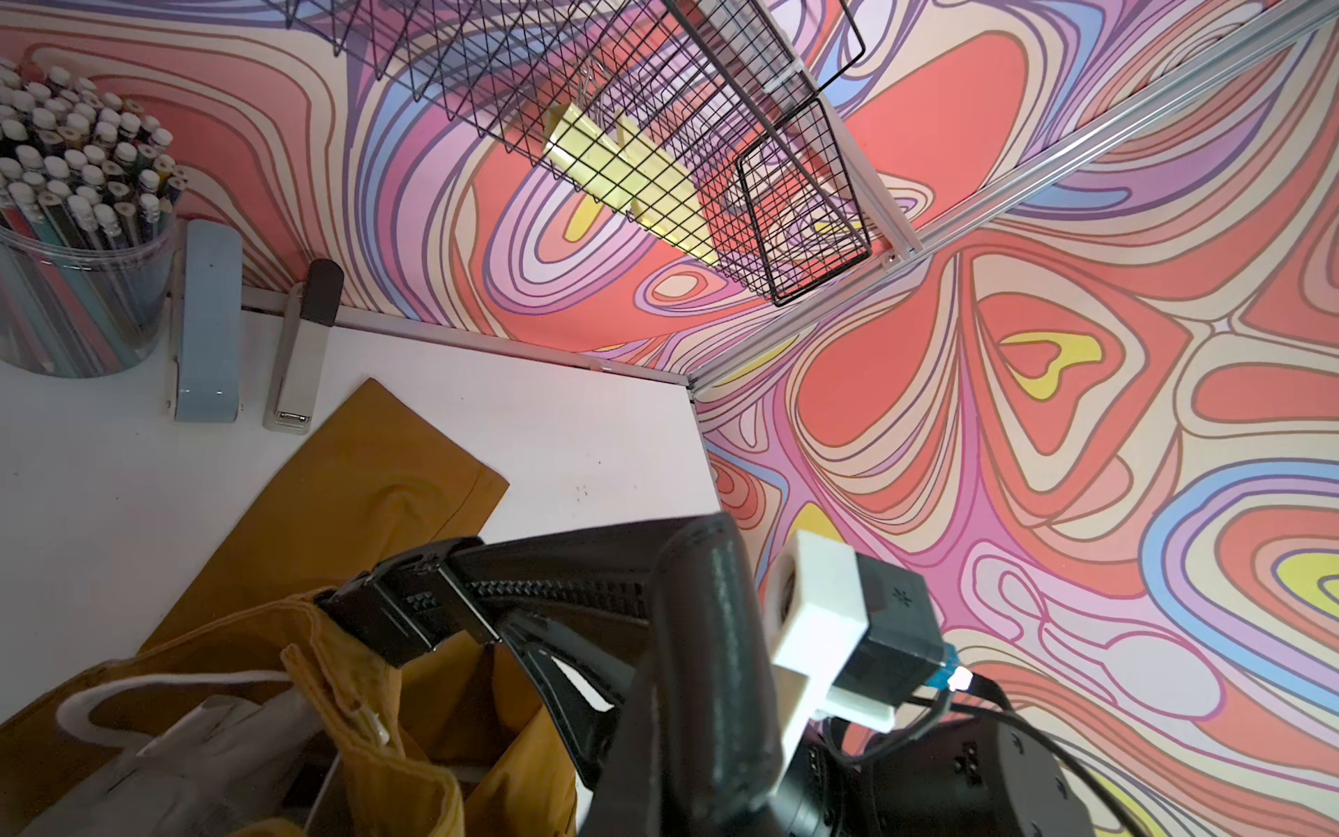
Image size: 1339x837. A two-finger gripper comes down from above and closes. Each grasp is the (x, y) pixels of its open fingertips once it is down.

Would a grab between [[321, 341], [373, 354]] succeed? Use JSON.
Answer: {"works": false, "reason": "finger_hits_object"}

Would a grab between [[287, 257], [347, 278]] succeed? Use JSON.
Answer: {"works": false, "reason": "slips"}

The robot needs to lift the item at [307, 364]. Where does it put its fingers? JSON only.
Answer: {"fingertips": [[270, 338], [335, 354]]}

